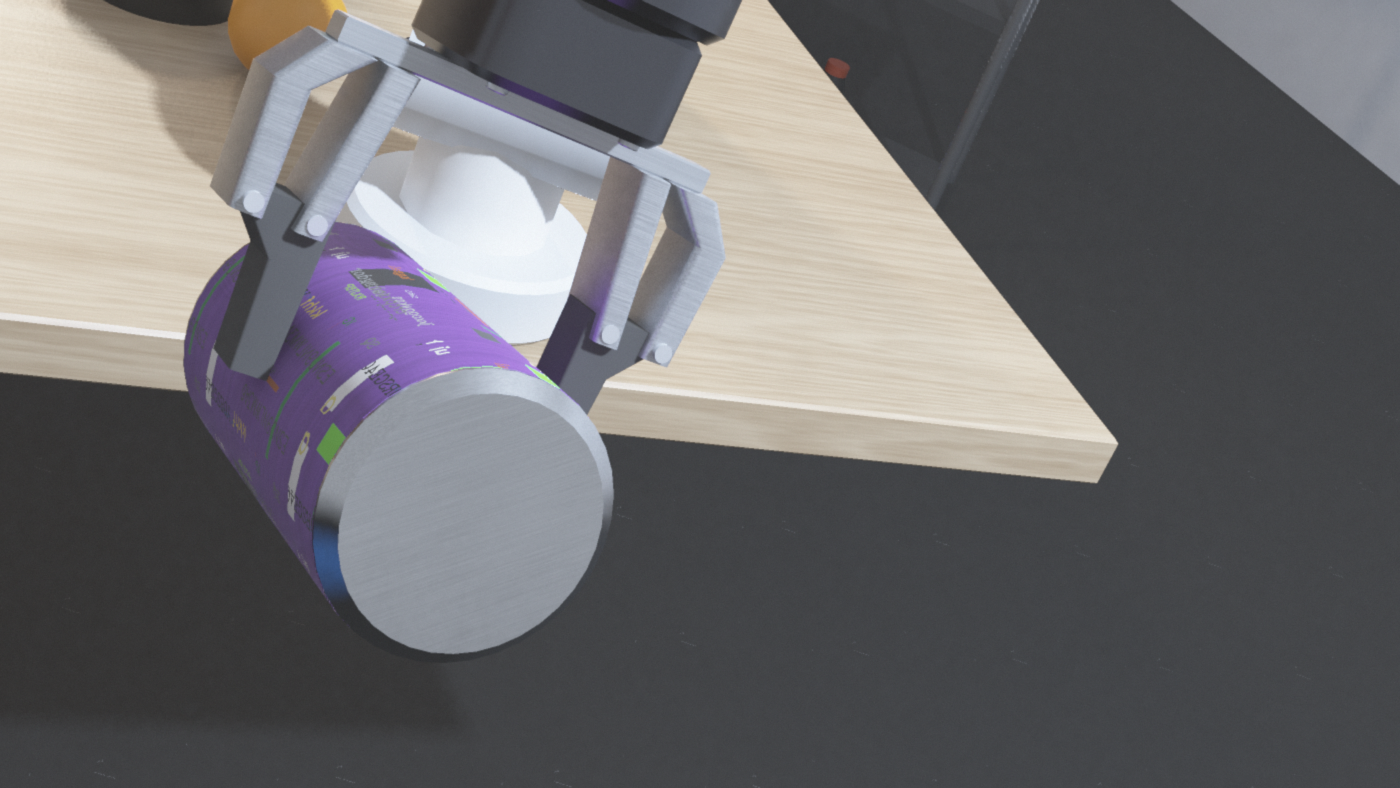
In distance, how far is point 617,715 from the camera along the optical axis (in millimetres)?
1878

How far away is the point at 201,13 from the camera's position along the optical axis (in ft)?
4.029

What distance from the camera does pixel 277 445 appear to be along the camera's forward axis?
48.5 cm

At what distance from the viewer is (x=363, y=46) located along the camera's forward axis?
487 mm

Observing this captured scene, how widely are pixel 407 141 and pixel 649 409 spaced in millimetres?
226

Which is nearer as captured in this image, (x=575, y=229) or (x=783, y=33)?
(x=575, y=229)

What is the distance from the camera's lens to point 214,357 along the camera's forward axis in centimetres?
53.2

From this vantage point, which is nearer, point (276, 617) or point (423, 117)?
point (423, 117)

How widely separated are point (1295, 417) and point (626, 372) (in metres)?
1.961

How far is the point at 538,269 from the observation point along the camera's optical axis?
41.77 inches

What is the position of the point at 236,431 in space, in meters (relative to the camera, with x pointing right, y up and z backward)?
(-0.104, -0.008, -0.513)

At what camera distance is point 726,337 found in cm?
114.9

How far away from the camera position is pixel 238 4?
3.874 feet

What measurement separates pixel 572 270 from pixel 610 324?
54.8cm

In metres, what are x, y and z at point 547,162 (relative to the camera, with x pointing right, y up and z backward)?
(-0.068, 0.104, -1.024)

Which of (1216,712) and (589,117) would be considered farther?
(1216,712)

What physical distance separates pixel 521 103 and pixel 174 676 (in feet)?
4.264
